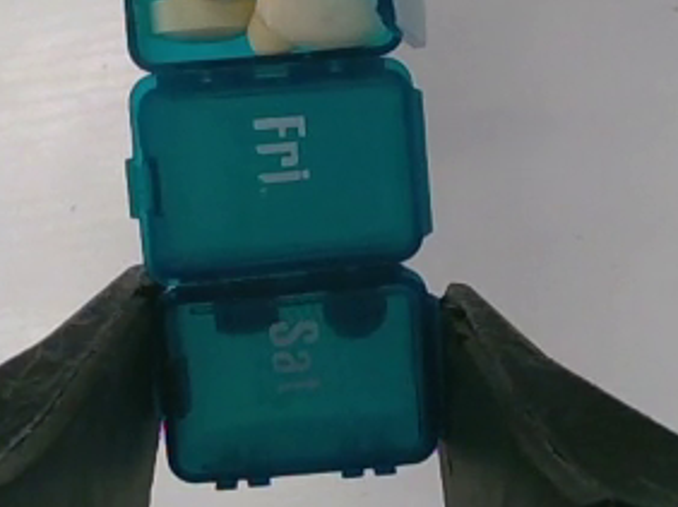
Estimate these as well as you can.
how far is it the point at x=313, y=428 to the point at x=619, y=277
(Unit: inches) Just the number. 6.6
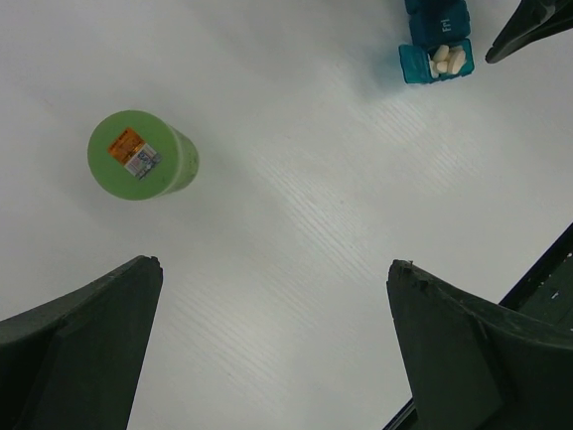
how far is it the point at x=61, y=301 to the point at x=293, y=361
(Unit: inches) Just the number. 10.9
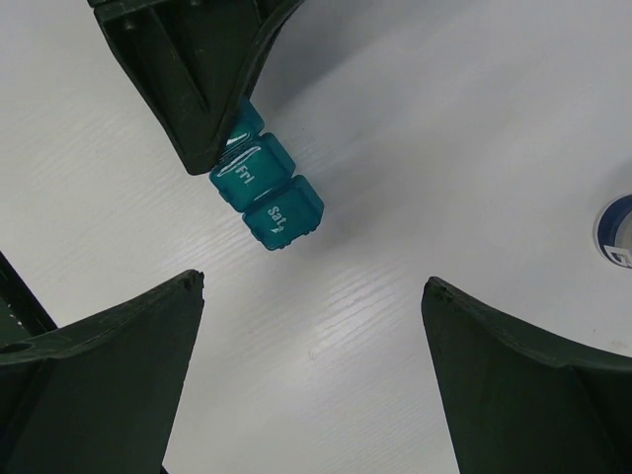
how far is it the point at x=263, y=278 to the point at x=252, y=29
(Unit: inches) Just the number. 6.3
